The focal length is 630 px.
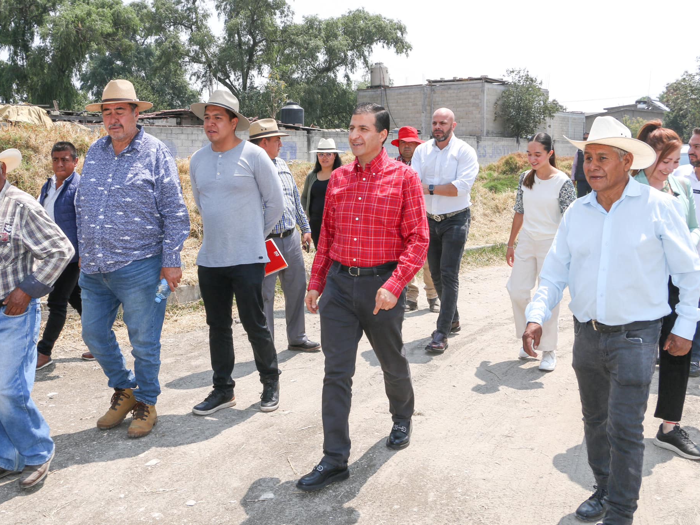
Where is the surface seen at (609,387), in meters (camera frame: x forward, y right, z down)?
(3.18, 1.30, 0.63)

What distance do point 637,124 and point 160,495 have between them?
6090cm

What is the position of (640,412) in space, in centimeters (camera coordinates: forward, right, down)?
(299, 137, 71)

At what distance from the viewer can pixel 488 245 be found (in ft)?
39.3

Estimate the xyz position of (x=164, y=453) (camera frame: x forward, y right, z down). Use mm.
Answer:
(4101, -1224, 1261)

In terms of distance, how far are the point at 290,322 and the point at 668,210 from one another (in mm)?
4088

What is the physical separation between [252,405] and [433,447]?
1.53 metres

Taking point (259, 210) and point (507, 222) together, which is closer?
point (259, 210)

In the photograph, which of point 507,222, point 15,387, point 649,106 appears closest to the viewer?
point 15,387

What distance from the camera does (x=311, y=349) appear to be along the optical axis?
6.41 meters

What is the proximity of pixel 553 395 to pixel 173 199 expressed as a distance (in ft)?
11.1

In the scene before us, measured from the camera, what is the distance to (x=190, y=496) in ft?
11.7

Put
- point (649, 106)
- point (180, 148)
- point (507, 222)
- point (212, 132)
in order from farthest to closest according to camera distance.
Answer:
point (649, 106)
point (180, 148)
point (507, 222)
point (212, 132)

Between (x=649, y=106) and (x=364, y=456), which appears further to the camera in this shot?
(x=649, y=106)

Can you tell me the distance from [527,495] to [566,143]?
5045cm

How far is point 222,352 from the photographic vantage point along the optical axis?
481cm

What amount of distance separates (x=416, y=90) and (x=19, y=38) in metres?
26.9

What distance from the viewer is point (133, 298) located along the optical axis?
14.0 feet

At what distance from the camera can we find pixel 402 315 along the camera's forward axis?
12.6 ft

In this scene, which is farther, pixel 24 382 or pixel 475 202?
pixel 475 202

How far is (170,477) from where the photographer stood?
378cm

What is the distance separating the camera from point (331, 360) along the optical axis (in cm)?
378

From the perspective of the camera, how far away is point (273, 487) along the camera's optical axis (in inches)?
145
